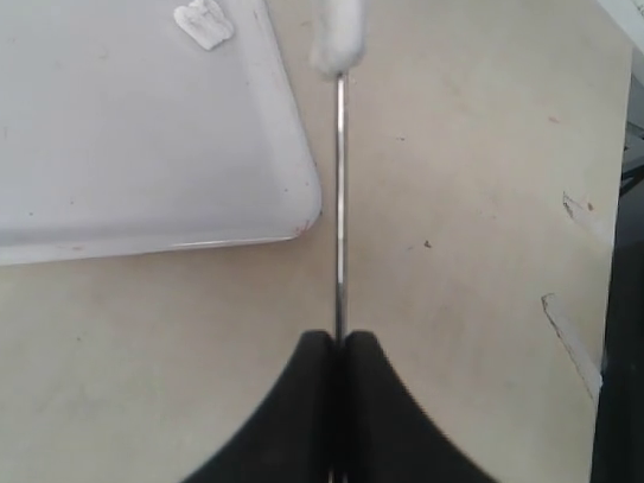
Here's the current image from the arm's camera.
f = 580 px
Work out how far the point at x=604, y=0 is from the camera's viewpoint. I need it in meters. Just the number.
0.647

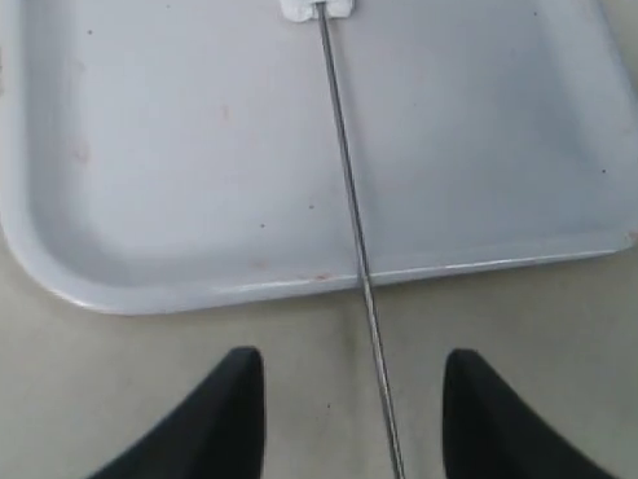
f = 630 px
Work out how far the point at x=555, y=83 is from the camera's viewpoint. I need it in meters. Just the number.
0.218

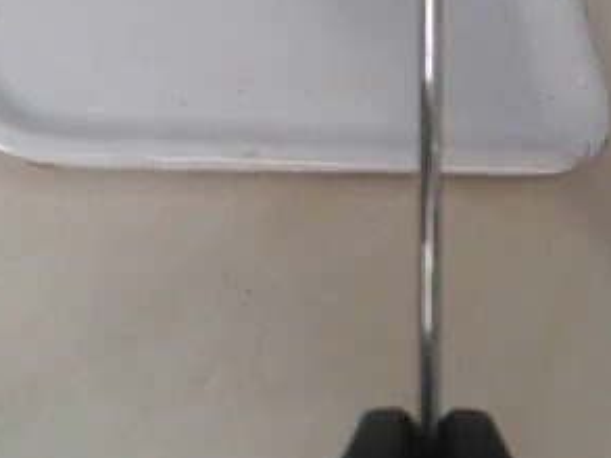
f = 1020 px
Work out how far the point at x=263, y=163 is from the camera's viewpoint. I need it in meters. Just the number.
0.257

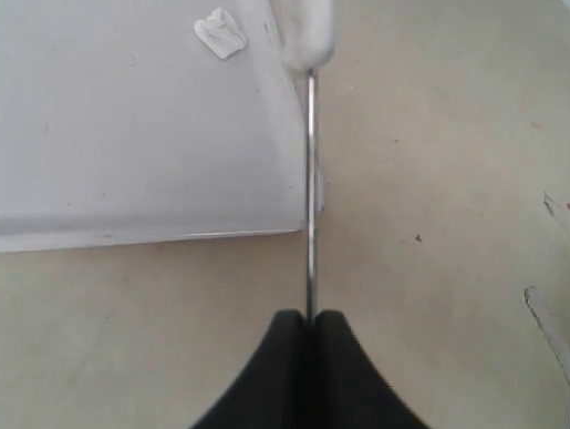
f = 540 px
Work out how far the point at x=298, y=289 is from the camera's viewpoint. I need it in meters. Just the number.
0.280

